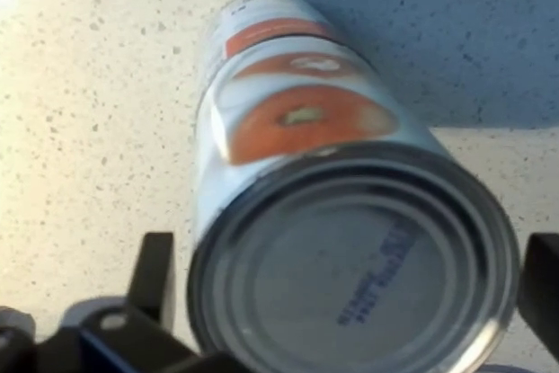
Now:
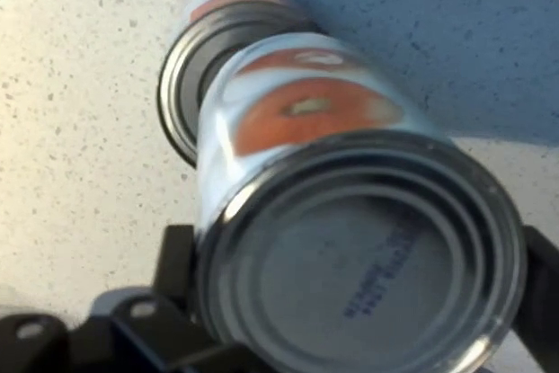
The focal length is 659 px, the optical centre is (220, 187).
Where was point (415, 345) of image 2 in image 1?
moved
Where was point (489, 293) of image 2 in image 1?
moved
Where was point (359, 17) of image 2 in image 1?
[409, 31]
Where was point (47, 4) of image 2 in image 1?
[88, 35]
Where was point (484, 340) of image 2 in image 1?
moved
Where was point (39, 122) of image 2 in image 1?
[84, 153]
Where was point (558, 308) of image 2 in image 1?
on the gripper
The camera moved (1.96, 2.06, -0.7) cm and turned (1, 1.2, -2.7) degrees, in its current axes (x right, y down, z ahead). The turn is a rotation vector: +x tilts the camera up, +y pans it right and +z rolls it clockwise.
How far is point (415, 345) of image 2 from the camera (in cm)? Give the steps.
Match in image 1: it moved, so can't triangulate
Estimated depth: about 15.4 cm
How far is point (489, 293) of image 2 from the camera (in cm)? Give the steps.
Match in image 1: it moved, so can't triangulate
Estimated depth: about 14.8 cm
